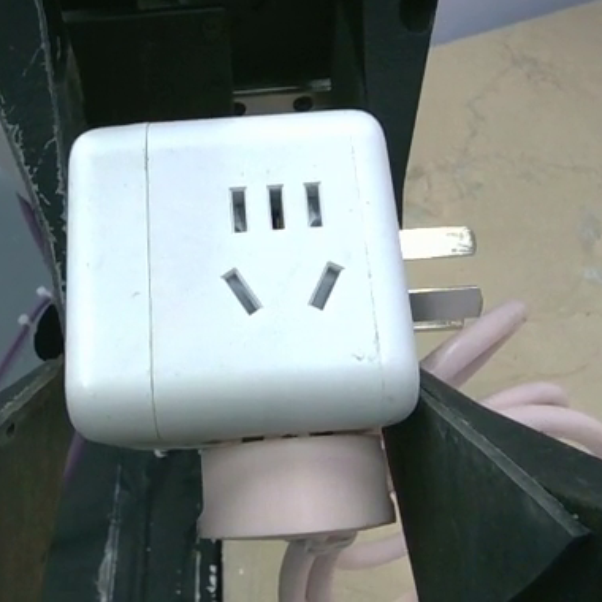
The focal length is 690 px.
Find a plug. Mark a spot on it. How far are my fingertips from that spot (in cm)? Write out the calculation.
Where the fingertips would meet: pixel (227, 353), depth: about 14.8 cm
Plug: pixel (240, 333), depth: about 10.9 cm
Ahead = object depth - fingertip depth = 10.9 - 14.8 = -3.9 cm
Right of the fingertips: about 0.3 cm
Down from the fingertips: about -1.0 cm
Straight-line distance = sqrt(ahead^2 + right^2 + down^2) = sqrt((-3.9)^2 + 0.3^2 + (-1.0)^2) = 4.0 cm
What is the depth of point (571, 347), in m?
0.396
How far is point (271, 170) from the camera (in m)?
0.119
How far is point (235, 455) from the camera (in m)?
0.116
